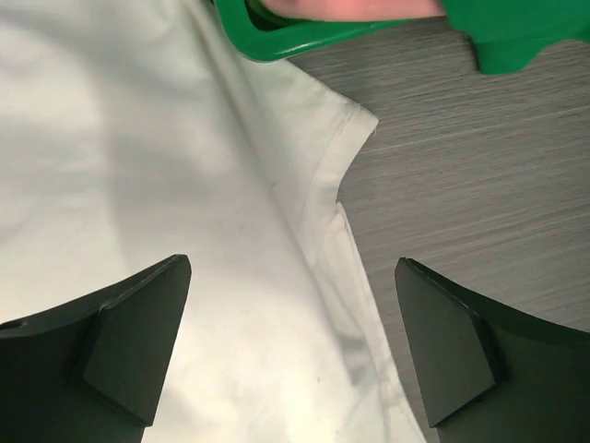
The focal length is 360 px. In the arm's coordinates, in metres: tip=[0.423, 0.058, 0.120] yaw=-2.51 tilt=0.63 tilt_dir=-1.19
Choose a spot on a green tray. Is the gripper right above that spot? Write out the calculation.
Green tray: pixel (267, 37)
Going straight down, the gripper lands at: (266, 212)
Offset right in the picture ≈ -0.005 m
Offset up in the picture ≈ 0.092 m
Picture right, in the arm's axes = (cos(yaw), sin(yaw)) = (cos(-2.51), sin(-2.51)) = (-0.807, -0.590)
Picture up, in the arm's axes = (-sin(yaw), cos(yaw)) = (0.590, -0.807)
Move = offset right × picture right + offset up × picture up = -0.005 × (-0.807, -0.590) + 0.092 × (0.590, -0.807) = (0.058, -0.071) m
New position = tip + move = (0.423, 0.058) + (0.058, -0.071) = (0.481, -0.013) m
Length of the move = √(0.058² + (-0.071)²) = 0.092 m
Lined up (within 0.02 m)? 0.092 ≥ 0.02, so no
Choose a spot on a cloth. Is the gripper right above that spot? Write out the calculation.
Cloth: pixel (152, 145)
Going straight down, the gripper lands at: (266, 212)
Offset right in the picture ≈ -0.068 m
Offset up in the picture ≈ 0.043 m
Picture right, in the arm's axes = (cos(yaw), sin(yaw)) = (cos(-2.51), sin(-2.51)) = (-0.807, -0.590)
Picture up, in the arm's axes = (-sin(yaw), cos(yaw)) = (0.590, -0.807)
Move = offset right × picture right + offset up × picture up = -0.068 × (-0.807, -0.590) + 0.043 × (0.590, -0.807) = (0.080, 0.005) m
New position = tip + move = (0.423, 0.058) + (0.080, 0.005) = (0.503, 0.063) m
Length of the move = √(0.080² + 0.005²) = 0.080 m
Lined up (within 0.02 m)? 0.080 ≥ 0.02, so no
